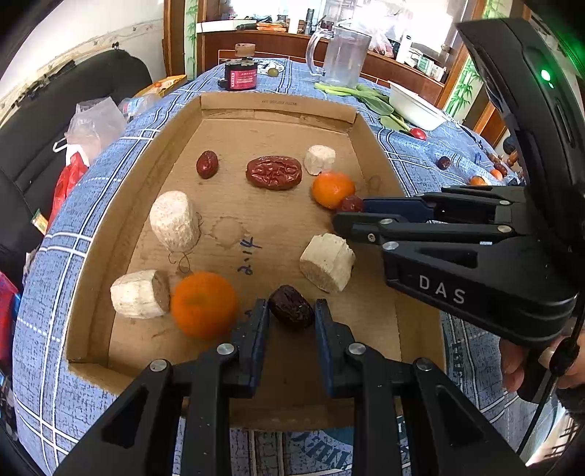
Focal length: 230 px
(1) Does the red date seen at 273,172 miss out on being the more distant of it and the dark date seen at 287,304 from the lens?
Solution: no
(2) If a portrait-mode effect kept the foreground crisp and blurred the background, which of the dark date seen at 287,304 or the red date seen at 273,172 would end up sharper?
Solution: the dark date
